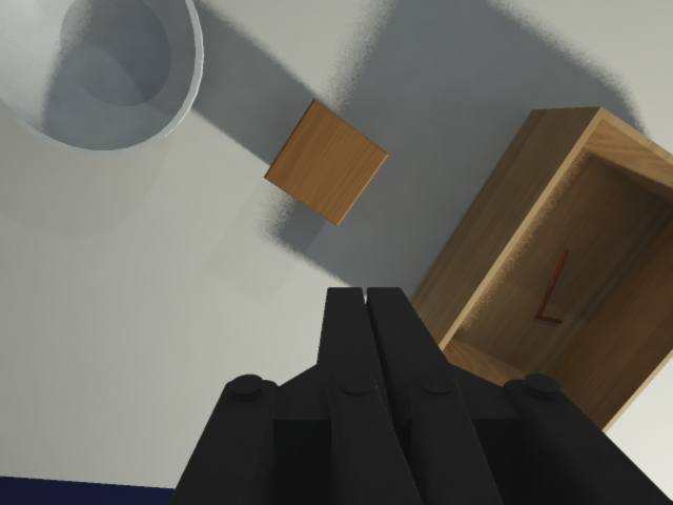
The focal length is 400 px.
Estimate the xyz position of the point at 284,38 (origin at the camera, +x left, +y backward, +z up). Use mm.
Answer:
(29, -224, 120)

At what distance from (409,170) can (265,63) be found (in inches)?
4.17

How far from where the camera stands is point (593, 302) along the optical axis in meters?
0.286

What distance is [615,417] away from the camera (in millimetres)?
245

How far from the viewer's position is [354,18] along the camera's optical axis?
0.223 m

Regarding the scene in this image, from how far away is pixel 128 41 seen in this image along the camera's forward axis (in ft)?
0.709

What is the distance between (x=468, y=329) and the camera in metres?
0.287

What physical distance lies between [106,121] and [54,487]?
57.2 centimetres

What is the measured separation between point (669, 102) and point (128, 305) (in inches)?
14.58

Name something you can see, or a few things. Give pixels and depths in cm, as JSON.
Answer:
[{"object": "block", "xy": [325, 163], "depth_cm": 20.1}, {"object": "hex key", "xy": [550, 290], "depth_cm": 27.8}, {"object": "bin", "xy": [594, 277], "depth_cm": 28.0}]

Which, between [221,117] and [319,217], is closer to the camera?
[221,117]

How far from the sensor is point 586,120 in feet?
0.628

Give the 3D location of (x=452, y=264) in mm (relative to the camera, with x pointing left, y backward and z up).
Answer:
(-72, -248, -8)

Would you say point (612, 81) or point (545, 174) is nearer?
point (545, 174)

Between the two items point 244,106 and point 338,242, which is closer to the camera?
point 244,106

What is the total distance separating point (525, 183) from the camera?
0.215m

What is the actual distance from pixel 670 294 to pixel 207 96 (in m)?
0.305

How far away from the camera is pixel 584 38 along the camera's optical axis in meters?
0.233
